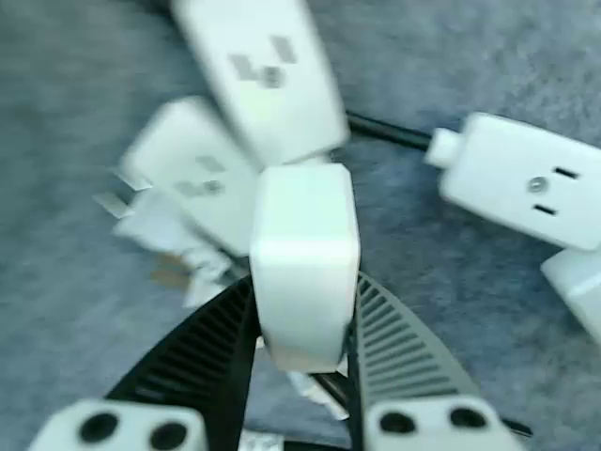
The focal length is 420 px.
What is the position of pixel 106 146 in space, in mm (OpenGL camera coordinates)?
(-72, 31, -159)

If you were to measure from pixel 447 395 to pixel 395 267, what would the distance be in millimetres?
89

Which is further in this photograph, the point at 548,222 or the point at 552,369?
the point at 552,369

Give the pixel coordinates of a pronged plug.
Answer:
[188,173]

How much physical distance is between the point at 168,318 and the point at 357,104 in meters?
0.119

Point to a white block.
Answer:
[303, 236]

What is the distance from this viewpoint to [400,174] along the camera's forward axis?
0.156 meters

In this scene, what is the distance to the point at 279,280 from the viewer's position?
9.9 cm

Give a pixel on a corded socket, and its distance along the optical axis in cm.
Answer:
[526,178], 13.0 cm

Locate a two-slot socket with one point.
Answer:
(257, 65)

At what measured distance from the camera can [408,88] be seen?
0.145 metres

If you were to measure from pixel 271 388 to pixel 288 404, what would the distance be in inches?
0.46

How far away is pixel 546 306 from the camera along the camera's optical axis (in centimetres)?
17.2

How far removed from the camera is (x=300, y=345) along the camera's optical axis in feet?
0.382

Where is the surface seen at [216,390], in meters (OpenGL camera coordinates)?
(-0.017, -0.034, -0.088)

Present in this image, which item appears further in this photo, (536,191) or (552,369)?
(552,369)

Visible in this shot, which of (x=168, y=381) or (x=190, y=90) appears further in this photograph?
(x=190, y=90)

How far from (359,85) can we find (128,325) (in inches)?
5.50

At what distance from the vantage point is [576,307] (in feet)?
0.482

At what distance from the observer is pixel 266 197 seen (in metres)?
0.107

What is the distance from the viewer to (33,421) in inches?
8.36
